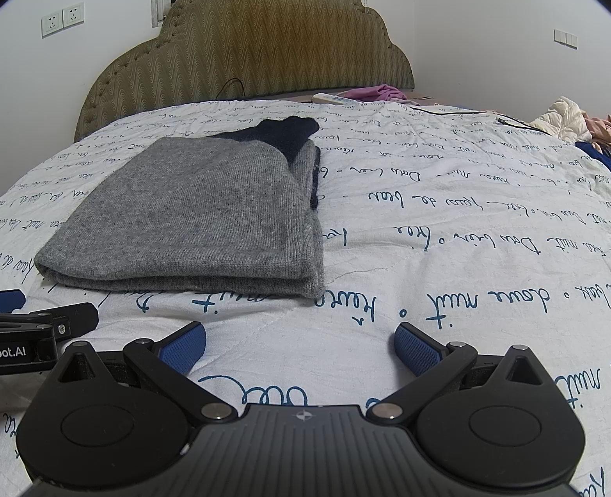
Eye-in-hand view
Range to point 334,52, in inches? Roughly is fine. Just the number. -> 49
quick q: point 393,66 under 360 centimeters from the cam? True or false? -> true
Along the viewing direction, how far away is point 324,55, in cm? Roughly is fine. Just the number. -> 122
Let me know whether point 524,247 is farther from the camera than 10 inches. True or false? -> false
